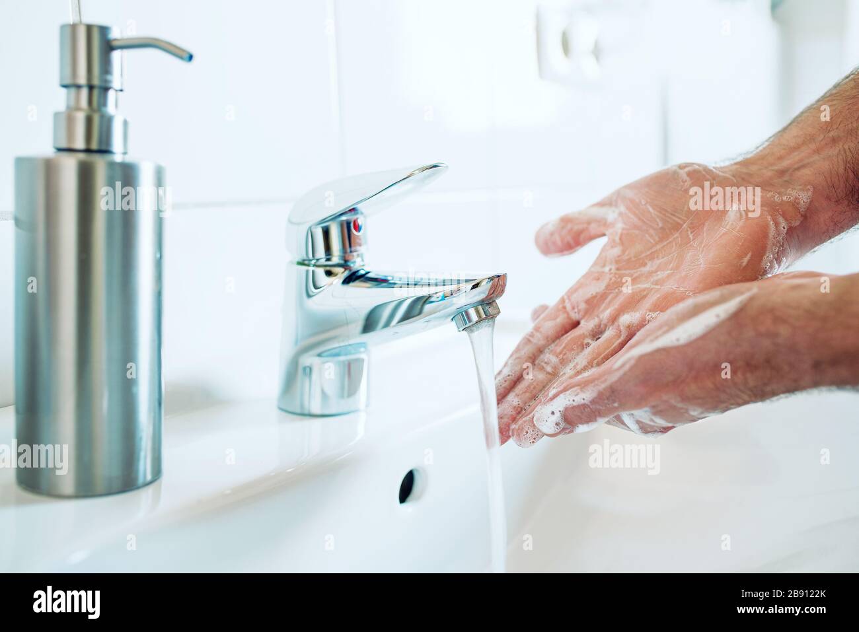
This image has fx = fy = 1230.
What's the soap dispenser at (90,288)'s width? Measure in inches. -> For the soap dispenser at (90,288), the width is 2.2 inches.
Estimate the physical length of the soap dispenser at (90,288) from the picture. Measure in inches. -> The physical length of the soap dispenser at (90,288) comes to roughly 7.2 inches.
Find the distance between the dispenser nozzle at (152,45) and the soap dispenser at (90,288). Measure in inches. -> As the crow flies, the dispenser nozzle at (152,45) to the soap dispenser at (90,288) is 3.8 inches.
